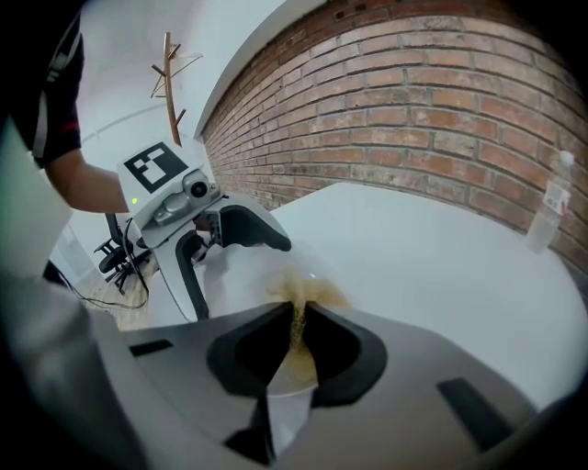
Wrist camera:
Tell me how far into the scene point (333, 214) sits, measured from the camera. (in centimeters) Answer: Roughly 28.1 centimeters.
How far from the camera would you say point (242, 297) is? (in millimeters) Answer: Its depth is about 143 millimeters.
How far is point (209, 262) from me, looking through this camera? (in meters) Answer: Its depth is about 0.190 meters.
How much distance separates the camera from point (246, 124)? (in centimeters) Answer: Roughly 72.1 centimeters.
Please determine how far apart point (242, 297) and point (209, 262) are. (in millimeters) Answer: Roughly 91 millimeters.
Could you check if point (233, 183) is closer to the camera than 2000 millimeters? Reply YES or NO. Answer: YES
